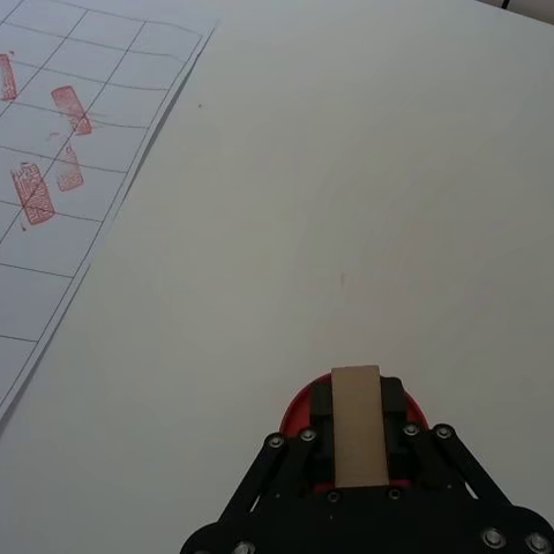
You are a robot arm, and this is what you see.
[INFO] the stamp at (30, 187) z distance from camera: 0.230 m.
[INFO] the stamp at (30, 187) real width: 0.014 m.
